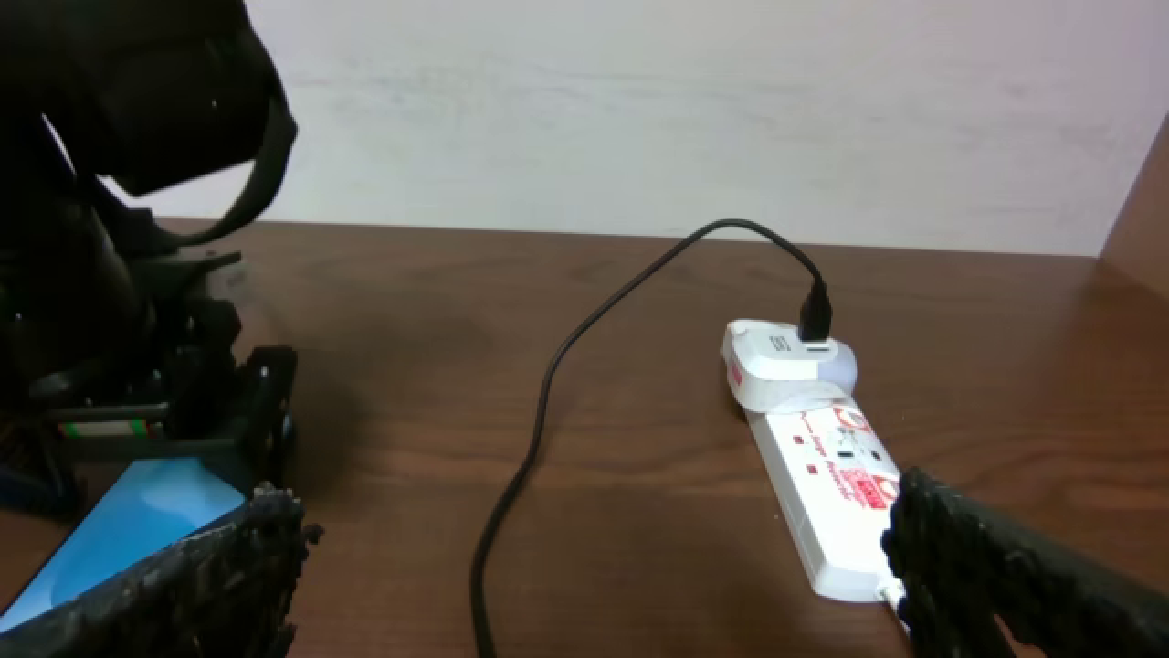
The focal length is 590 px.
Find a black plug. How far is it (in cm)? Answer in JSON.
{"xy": [817, 307], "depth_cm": 33.3}
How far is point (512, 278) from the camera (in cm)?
52.4
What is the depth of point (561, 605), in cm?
25.9
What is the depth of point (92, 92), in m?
0.19
